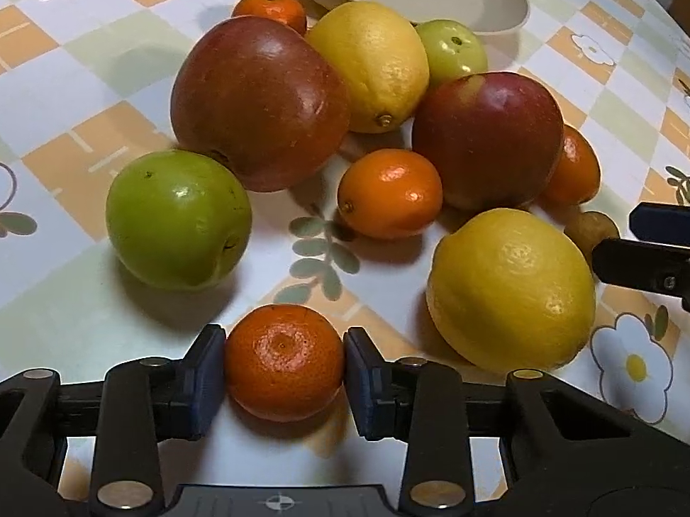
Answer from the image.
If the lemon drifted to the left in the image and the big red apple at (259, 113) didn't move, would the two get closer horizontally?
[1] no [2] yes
[2]
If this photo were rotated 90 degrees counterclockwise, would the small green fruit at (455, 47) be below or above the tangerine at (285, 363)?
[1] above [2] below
[1]
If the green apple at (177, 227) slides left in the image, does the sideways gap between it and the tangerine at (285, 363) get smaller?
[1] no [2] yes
[1]
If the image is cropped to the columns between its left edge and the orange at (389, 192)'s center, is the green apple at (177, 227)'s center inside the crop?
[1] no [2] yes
[2]
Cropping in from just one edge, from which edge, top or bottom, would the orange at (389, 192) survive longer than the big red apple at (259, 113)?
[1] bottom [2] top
[2]
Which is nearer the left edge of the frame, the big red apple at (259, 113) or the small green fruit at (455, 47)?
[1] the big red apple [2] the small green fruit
[1]
